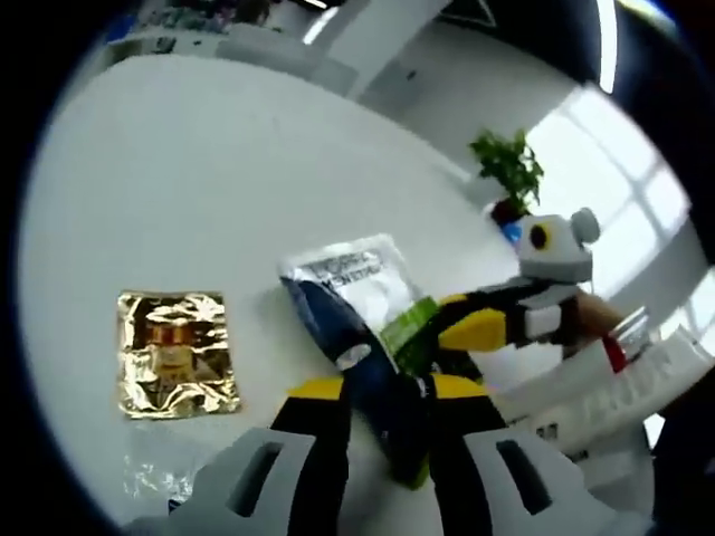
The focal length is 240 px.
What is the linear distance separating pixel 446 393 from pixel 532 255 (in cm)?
17.2

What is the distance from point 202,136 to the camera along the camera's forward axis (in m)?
0.16

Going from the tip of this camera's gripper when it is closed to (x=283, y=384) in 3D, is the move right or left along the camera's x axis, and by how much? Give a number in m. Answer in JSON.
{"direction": "left", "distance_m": 0.045}

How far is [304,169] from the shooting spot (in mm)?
225

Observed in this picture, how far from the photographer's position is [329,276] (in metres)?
0.14

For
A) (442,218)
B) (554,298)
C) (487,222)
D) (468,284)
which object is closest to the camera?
(554,298)

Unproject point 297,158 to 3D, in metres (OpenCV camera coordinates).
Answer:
(-0.093, -0.131, 0.232)

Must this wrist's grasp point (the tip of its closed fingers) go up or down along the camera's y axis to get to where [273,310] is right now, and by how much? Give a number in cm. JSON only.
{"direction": "up", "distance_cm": 3.0}

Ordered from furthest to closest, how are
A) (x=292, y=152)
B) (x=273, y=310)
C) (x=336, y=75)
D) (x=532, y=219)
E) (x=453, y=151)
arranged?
1. (x=453, y=151)
2. (x=336, y=75)
3. (x=292, y=152)
4. (x=532, y=219)
5. (x=273, y=310)

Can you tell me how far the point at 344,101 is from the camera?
2.119 ft

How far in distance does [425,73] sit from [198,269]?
3.15 metres

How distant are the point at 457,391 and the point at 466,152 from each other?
262.3 centimetres

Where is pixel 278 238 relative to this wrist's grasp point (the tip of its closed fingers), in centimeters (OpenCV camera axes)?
(-6.8, -7.6, 2.8)

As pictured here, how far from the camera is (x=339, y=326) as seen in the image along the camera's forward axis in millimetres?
116

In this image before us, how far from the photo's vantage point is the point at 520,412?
13.5cm

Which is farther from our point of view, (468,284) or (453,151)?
(453,151)

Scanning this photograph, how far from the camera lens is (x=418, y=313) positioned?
16.4 cm

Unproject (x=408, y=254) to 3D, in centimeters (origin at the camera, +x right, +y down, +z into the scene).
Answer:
(2.9, -2.2, 24.7)

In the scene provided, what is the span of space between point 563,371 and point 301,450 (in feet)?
0.60

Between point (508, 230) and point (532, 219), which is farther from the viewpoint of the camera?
point (508, 230)

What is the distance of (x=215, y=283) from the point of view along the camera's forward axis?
0.11m

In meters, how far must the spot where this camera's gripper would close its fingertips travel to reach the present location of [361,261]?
0.07

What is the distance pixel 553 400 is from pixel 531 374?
0.653 feet

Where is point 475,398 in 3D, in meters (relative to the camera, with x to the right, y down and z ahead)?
(0.037, 0.048, 0.078)

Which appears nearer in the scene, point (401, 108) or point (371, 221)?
point (371, 221)

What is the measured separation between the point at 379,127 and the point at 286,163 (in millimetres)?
533

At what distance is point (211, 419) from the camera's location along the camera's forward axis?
0.07 meters
